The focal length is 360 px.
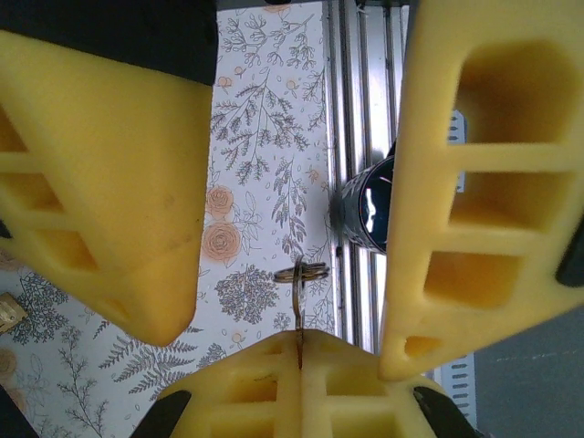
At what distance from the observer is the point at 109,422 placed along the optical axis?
1.119 feet

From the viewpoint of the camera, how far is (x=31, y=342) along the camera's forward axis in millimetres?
332

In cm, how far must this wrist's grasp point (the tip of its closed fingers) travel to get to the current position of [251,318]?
27.8

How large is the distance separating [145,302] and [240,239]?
29.1 centimetres

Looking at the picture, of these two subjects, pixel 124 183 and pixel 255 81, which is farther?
pixel 255 81

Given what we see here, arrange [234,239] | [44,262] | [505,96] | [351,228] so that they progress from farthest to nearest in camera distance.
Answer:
[234,239], [351,228], [44,262], [505,96]

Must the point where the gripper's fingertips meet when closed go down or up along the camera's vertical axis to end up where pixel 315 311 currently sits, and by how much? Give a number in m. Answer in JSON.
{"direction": "down", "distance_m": 0.061}

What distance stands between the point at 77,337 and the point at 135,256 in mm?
342

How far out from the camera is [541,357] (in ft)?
1.323

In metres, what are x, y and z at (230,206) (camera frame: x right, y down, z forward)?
(-0.065, -0.013, 0.359)

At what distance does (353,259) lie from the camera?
1.240ft

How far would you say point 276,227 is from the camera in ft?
1.196

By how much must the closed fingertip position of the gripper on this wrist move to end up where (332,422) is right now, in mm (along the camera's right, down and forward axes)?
(4, -1, -36)

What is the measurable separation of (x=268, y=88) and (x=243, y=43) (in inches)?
2.05

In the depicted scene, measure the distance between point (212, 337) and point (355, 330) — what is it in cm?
14.8

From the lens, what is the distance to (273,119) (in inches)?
14.37

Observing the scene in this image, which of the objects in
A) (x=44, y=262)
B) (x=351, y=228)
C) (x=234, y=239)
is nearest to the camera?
(x=44, y=262)

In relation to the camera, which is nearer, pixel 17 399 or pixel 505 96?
pixel 505 96

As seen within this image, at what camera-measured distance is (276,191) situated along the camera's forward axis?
1.197 ft

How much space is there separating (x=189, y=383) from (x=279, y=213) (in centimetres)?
30.1

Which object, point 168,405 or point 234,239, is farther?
point 234,239

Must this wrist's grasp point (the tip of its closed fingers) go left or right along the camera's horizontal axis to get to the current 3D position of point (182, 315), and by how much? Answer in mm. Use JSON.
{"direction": "left", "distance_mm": 28}

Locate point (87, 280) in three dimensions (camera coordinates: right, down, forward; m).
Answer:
(-0.039, 0.012, 0.067)

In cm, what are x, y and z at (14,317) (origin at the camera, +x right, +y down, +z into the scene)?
(-25.3, 8.8, 31.7)

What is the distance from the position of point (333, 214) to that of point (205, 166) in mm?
288

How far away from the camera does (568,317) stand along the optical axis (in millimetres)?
409

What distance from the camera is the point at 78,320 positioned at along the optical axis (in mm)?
338
